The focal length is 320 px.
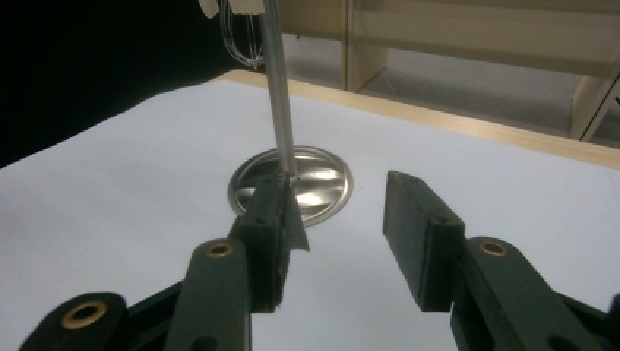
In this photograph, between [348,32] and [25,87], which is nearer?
[25,87]

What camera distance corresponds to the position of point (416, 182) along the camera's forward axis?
0.311ft

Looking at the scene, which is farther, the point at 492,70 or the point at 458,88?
the point at 492,70

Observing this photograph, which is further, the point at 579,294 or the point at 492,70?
the point at 492,70

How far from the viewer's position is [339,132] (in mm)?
462

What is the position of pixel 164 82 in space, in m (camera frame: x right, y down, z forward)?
(-0.269, -0.175, 0.591)

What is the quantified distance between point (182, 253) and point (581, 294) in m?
0.35

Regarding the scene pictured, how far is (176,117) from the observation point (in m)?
0.52

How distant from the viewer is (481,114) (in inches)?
66.46

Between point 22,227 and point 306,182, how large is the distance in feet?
1.04

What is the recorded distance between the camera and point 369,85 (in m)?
2.04

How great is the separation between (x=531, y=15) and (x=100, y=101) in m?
1.51

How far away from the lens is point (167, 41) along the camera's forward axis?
1.895ft

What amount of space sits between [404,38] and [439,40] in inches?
6.67

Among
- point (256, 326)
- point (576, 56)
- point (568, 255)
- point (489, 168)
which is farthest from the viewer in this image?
point (576, 56)

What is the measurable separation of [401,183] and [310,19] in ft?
5.94

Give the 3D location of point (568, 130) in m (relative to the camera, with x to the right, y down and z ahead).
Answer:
(1.261, -0.221, 1.527)

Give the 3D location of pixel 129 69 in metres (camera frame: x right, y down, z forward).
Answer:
(-0.306, -0.183, 0.538)

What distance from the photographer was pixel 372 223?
328 mm

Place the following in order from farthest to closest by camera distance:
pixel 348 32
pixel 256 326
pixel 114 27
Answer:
pixel 348 32 > pixel 114 27 > pixel 256 326

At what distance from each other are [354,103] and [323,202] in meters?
0.27

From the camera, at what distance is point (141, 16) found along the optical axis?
526mm

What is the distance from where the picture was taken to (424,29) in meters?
1.49
